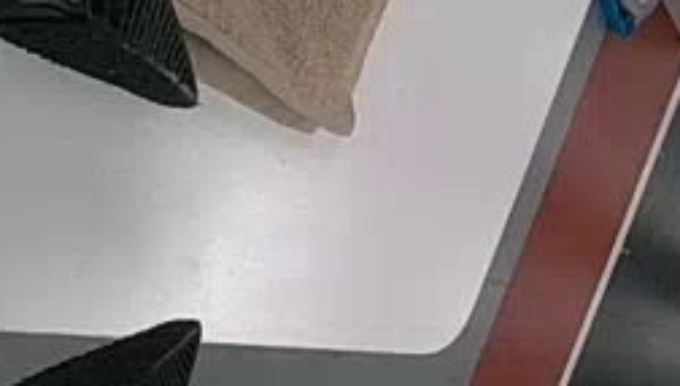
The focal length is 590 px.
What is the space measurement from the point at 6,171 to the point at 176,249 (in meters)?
0.075

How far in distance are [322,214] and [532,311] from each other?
2.204 meters

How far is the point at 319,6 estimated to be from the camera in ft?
0.927

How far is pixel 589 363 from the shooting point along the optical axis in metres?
2.927

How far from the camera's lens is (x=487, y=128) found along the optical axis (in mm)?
400

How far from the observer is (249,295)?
30.7 centimetres

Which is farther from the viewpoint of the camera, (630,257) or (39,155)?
(630,257)

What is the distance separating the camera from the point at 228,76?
26.9 cm

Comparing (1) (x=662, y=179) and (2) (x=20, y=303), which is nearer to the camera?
(2) (x=20, y=303)

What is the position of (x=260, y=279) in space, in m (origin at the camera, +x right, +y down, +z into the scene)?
(-0.040, 0.045, 0.309)

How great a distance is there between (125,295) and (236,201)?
0.064 meters

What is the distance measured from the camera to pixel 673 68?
2.613 metres

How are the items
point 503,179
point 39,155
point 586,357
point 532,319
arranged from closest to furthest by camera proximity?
point 39,155 → point 503,179 → point 532,319 → point 586,357

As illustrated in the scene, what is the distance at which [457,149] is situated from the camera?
15.10 inches

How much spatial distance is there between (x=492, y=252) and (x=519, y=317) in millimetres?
1951

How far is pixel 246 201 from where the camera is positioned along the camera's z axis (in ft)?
0.956

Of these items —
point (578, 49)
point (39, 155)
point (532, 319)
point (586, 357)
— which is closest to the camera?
point (39, 155)

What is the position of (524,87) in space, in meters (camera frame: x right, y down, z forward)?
(0.135, -0.077, 0.415)

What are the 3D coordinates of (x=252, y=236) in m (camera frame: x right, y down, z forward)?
(-0.043, 0.022, 0.299)

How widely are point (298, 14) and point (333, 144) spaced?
71 millimetres

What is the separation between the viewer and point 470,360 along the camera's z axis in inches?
82.03

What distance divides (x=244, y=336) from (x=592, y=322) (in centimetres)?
285.5

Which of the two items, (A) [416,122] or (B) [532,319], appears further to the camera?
(B) [532,319]
